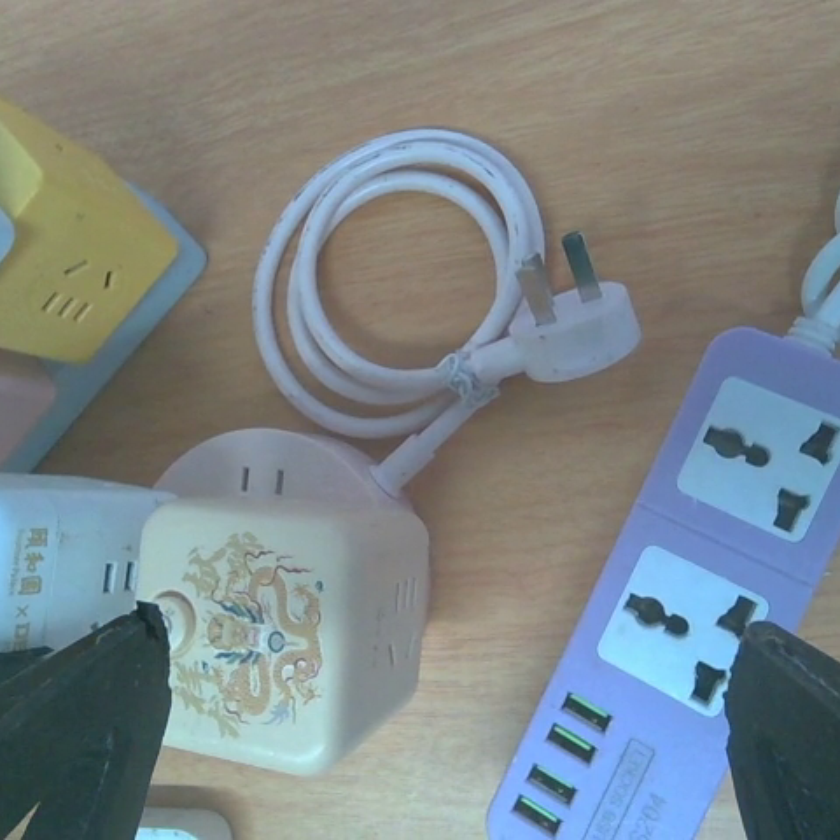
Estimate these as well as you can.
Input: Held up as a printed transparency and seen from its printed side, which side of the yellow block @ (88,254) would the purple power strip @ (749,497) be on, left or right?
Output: right
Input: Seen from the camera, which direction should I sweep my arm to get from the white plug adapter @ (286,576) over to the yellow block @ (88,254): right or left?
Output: left
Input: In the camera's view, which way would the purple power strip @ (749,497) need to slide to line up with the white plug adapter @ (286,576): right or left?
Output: left
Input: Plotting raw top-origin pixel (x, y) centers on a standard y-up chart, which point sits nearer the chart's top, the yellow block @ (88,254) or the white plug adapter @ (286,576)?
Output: the white plug adapter
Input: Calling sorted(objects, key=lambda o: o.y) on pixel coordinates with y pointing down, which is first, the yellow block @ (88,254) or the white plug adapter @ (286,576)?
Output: the yellow block
